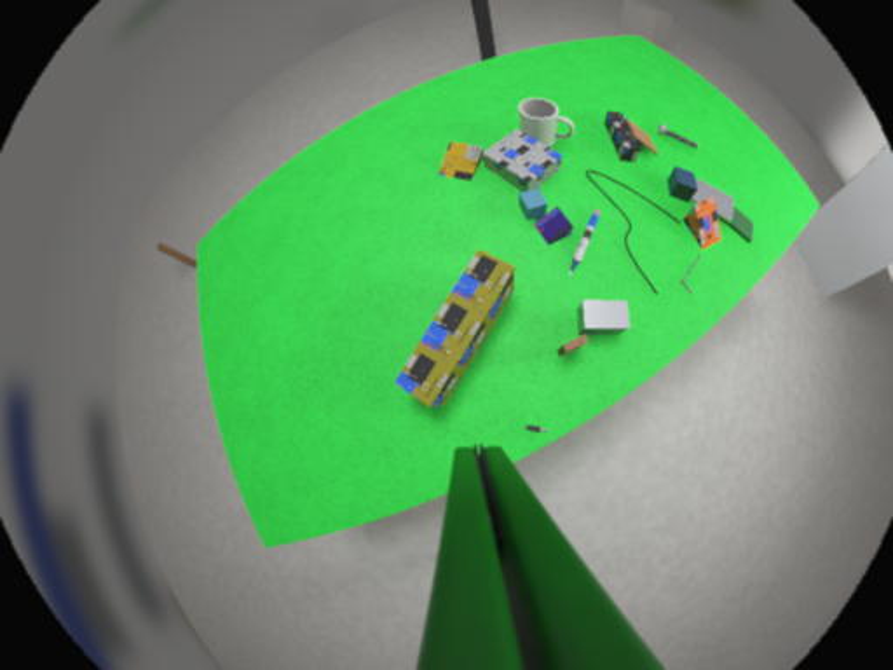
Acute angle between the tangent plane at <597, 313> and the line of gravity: 90°
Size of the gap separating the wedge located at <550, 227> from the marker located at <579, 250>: 0.02 m
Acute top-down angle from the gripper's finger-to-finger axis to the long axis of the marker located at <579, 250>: 59°
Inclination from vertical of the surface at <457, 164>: 67°
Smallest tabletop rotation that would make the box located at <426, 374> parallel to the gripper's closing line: 57°
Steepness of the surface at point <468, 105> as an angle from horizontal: 0°
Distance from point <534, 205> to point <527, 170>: 0.08 m
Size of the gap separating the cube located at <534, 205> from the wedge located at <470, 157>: 0.11 m
